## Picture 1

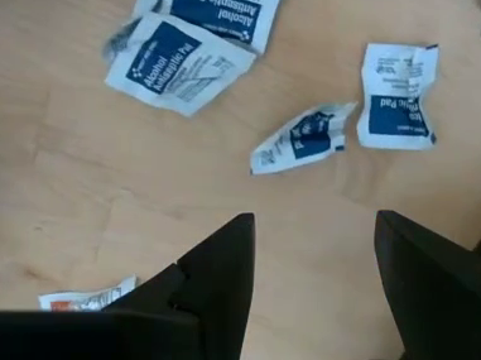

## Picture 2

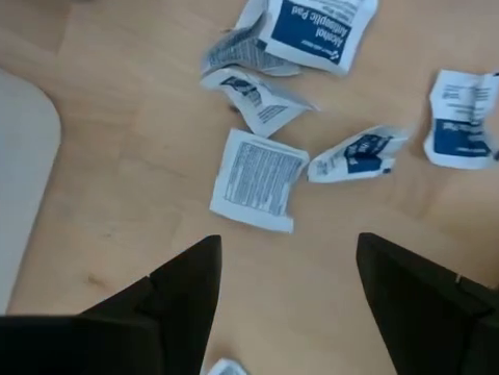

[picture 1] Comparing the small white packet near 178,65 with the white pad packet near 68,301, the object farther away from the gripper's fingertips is the white pad packet.
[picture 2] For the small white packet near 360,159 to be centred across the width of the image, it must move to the left.
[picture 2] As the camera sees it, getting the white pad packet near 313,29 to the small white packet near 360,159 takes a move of 1 in right, 2 in down and 1 in forward.
